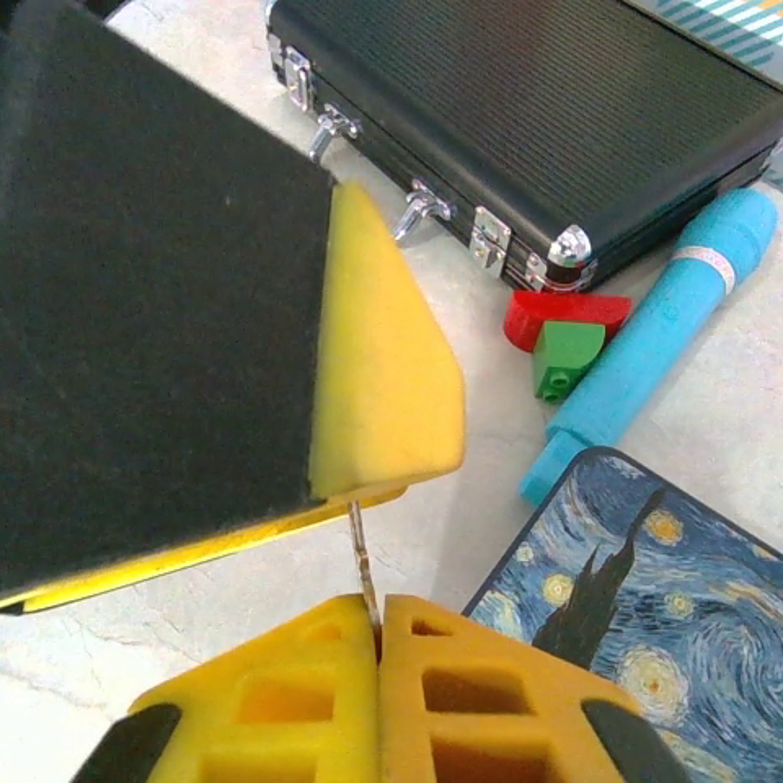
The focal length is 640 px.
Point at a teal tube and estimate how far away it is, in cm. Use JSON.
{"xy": [653, 336], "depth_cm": 32.8}
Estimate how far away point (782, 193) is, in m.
0.444
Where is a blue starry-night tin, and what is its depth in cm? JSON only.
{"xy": [703, 604], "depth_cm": 21.8}
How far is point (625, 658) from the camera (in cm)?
20.9
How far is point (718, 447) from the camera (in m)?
0.332
